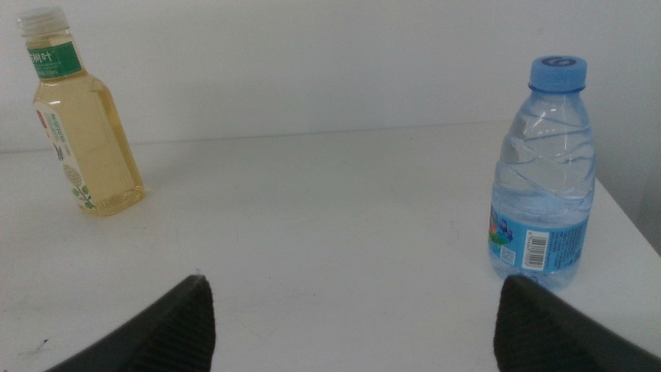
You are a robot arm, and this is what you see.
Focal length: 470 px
Compute the depth of the surface at x=493, y=262 in camera coordinates.
[A] 14 in
[B] 22 in
A
Depth of the surface at x=395, y=329 from the viewer?
[A] 7 in
[B] 13 in
B
Tell me the distance from the viewpoint to the surface at x=559, y=256.
[A] 20 in
[B] 31 in
[C] 12 in
C
Checking: how far is the surface at x=526, y=131 from my camera right now?
[A] 12 in
[B] 43 in
[C] 23 in
A
Give the depth of the surface at x=155, y=281 relative to the camera.
[A] 4 in
[B] 16 in
[C] 8 in
[D] 29 in
B
Work out how far the surface at x=384, y=39 is from the camera's viewpoint.
[A] 11 in
[B] 23 in
[C] 6 in
[D] 3 in
B
From this vantage point, how far off is the surface at x=38, y=39?
[A] 28 in
[B] 47 in
[C] 16 in
[D] 10 in
C
